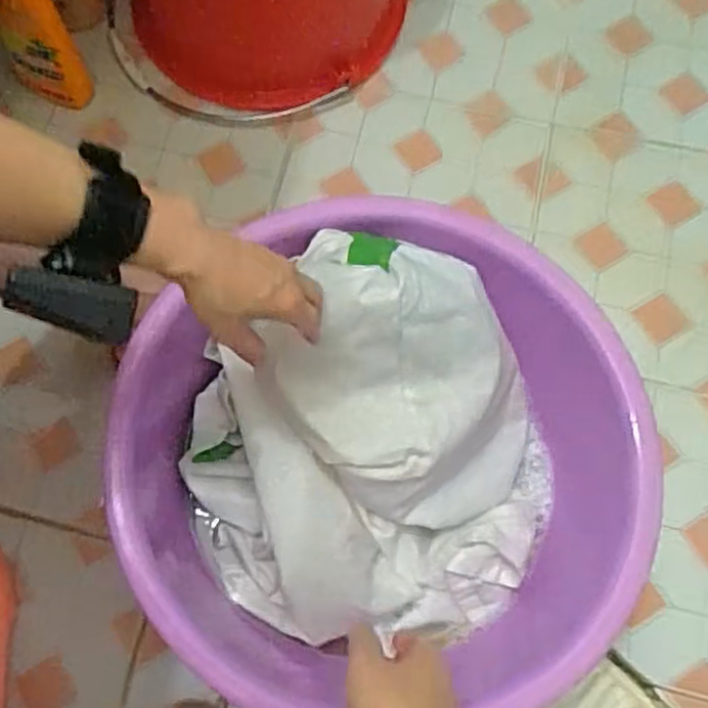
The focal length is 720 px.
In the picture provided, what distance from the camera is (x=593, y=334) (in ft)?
2.180

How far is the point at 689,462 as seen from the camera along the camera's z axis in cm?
79.6

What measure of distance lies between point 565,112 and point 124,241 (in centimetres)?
72.2

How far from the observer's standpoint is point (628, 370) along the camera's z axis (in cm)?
66.4

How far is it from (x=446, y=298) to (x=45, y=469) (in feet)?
1.490

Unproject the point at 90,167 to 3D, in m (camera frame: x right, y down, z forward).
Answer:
(-0.141, -0.099, 0.365)

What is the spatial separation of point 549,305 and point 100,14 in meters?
0.700

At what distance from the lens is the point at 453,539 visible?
0.685 m

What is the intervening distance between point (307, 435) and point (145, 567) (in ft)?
0.580

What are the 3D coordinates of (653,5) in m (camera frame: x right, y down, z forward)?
(0.387, -0.461, 0.996)

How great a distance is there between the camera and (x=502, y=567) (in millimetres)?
670

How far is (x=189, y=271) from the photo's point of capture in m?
0.413

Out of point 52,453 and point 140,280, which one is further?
point 52,453

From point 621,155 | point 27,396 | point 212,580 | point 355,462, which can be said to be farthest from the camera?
point 621,155

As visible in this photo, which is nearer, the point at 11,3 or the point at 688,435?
the point at 11,3

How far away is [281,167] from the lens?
87.3cm

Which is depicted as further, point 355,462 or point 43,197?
point 355,462

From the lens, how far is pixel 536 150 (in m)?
0.914

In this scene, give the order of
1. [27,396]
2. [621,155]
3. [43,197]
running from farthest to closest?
1. [621,155]
2. [27,396]
3. [43,197]

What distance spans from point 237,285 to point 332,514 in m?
0.286

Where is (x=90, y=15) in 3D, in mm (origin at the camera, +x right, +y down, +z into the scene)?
(-350, -444, 906)

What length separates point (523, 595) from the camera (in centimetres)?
68.6

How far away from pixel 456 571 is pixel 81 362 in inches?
17.49
